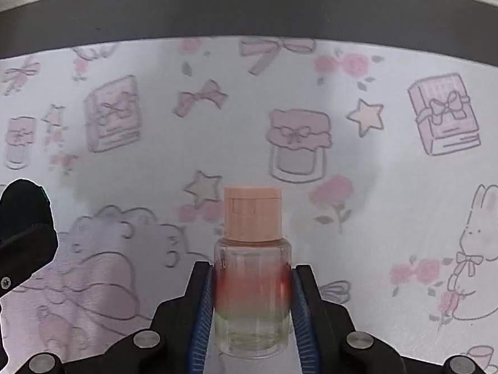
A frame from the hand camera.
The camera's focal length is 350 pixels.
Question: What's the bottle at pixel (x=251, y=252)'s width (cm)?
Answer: 2.4 centimeters

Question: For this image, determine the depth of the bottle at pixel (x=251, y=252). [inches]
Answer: 4.1 inches

